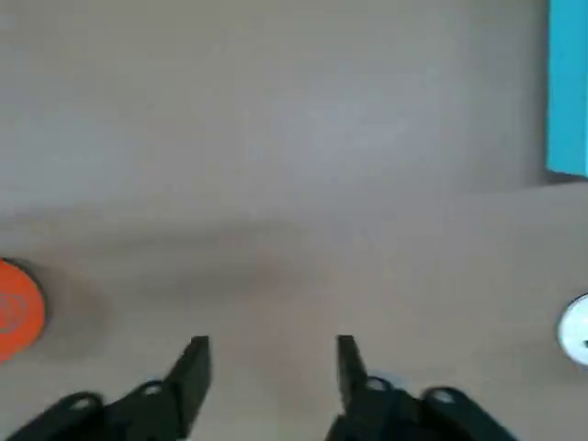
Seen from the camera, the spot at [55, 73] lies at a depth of 58 centimetres.
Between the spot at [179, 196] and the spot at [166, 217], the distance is 4 centimetres.
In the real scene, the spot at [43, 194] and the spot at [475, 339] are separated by 80 centimetres, point to point.
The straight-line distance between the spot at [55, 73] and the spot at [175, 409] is 66 centimetres.
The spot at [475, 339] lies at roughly 63 centimetres from the camera.
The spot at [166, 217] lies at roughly 61 centimetres from the camera.
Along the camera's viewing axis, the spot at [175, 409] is 11 centimetres out.
